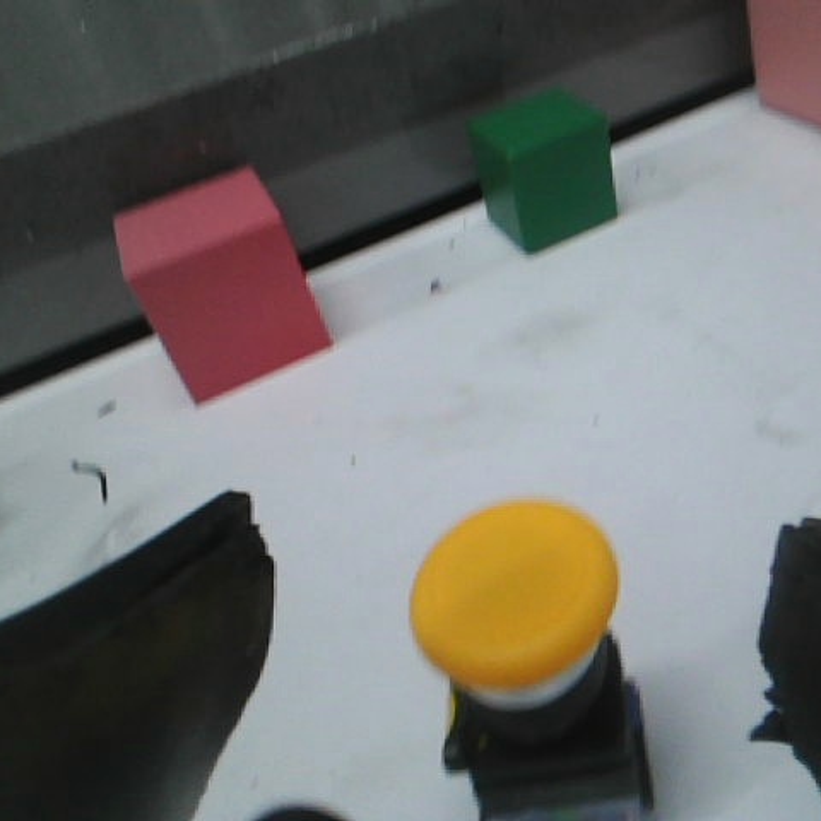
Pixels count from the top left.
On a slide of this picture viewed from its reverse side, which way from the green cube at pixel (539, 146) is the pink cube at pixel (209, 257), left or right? right
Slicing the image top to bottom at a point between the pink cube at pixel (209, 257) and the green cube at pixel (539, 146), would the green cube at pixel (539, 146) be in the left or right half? right
